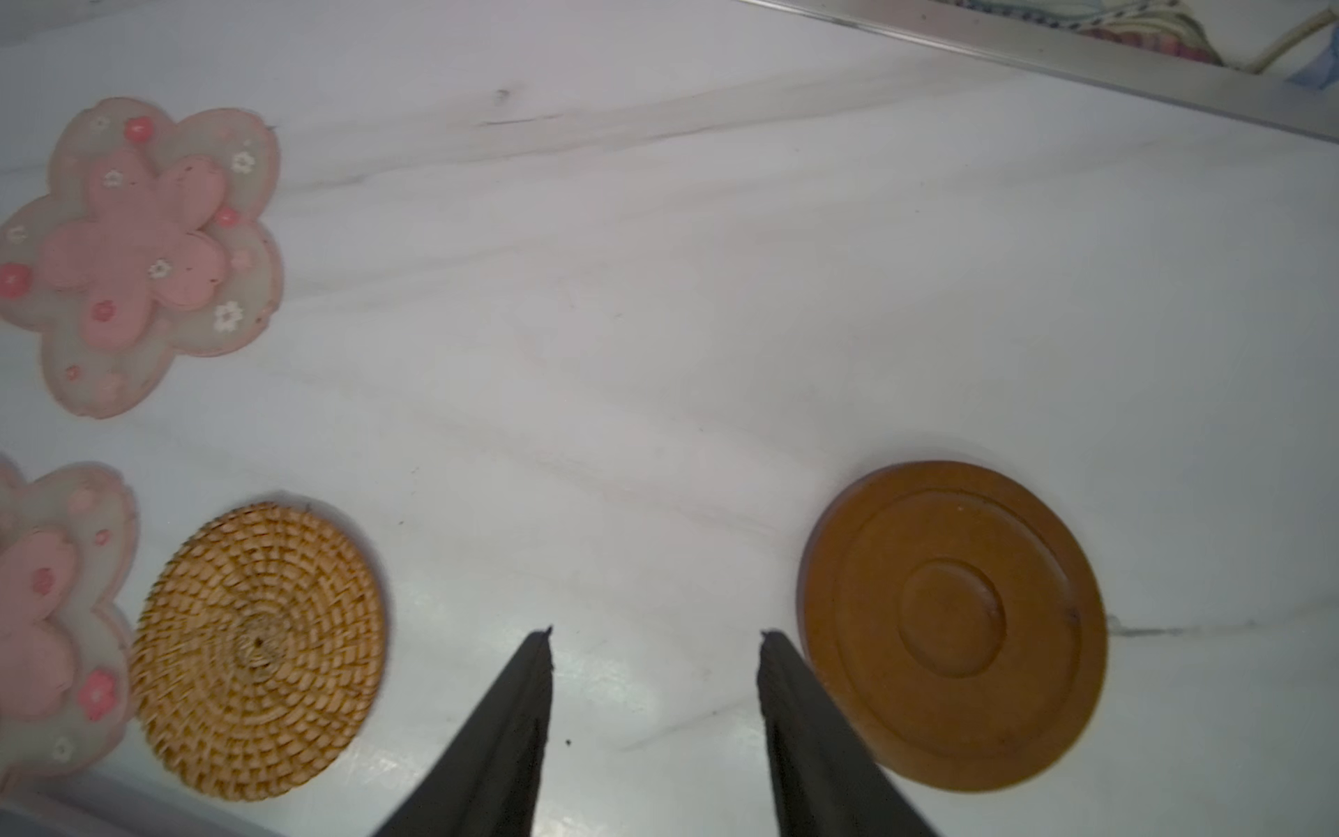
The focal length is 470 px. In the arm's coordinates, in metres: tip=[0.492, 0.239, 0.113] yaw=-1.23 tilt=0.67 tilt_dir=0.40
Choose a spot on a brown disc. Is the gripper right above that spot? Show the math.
Brown disc: pixel (950, 602)
Where the gripper would land: (667, 586)
Error right in the picture ≈ 0.108 m
Error up in the picture ≈ -0.003 m
Picture right, in the arm's axes = (cos(yaw), sin(yaw)) = (cos(-1.23), sin(-1.23)) = (0.334, -0.942)
Picture up, in the arm's axes = (-sin(yaw), cos(yaw)) = (0.942, 0.334)
Move = error right × picture right + error up × picture up = 0.108 × (0.334, -0.942) + (-0.003) × (0.942, 0.334) = (0.033, -0.103) m
New position = tip + move = (0.492, 0.239) + (0.033, -0.103) = (0.525, 0.136) m
Length of the move = √(0.033² + (-0.103)²) = 0.108 m
Lined up (within 0.02 m)? 0.108 ≥ 0.02, so no
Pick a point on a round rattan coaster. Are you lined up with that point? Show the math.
Round rattan coaster: pixel (262, 629)
Where the gripper would land: (667, 586)
Error right in the picture ≈ -0.172 m
Error up in the picture ≈ -0.019 m
Picture right, in the arm's axes = (cos(yaw), sin(yaw)) = (cos(-1.23), sin(-1.23)) = (0.334, -0.942)
Picture up, in the arm's axes = (-sin(yaw), cos(yaw)) = (0.942, 0.334)
Move = error right × picture right + error up × picture up = -0.172 × (0.334, -0.942) + (-0.019) × (0.942, 0.334) = (-0.075, 0.156) m
New position = tip + move = (0.492, 0.239) + (-0.075, 0.156) = (0.417, 0.395) m
Length of the move = √((-0.075)² + 0.156²) = 0.173 m
Lined up (within 0.02 m)? 0.173 ≥ 0.02, so no
